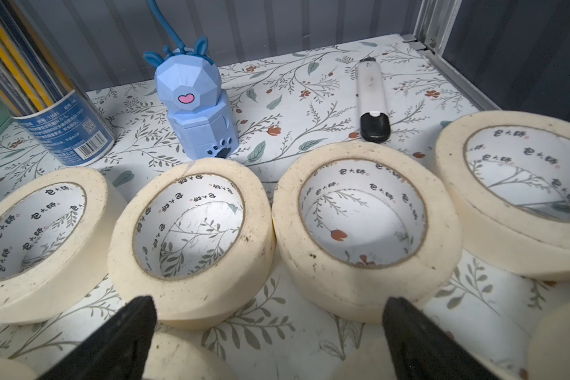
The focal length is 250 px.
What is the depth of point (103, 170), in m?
0.280
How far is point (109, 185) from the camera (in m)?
0.216
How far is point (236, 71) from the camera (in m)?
0.389
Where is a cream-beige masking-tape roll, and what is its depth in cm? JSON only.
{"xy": [368, 230], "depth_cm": 19.2}
